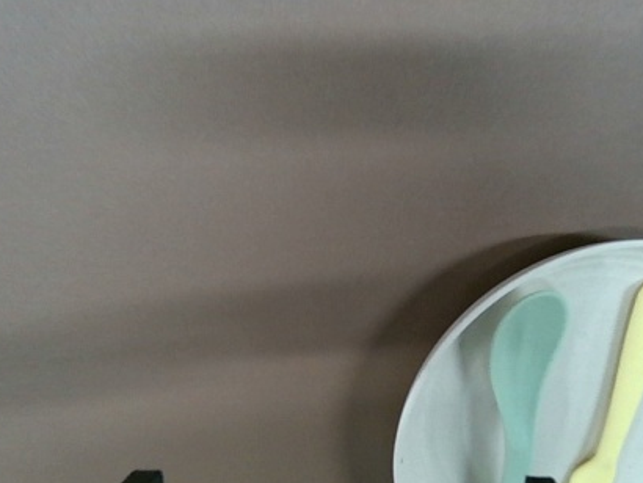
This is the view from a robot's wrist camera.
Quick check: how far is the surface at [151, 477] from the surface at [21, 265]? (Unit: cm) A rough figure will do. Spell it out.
thirteen centimetres
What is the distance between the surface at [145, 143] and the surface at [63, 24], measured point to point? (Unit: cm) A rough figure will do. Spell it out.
four centimetres
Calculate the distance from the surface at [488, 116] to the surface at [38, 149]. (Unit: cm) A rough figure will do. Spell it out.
seventeen centimetres
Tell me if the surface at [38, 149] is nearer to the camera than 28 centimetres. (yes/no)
yes
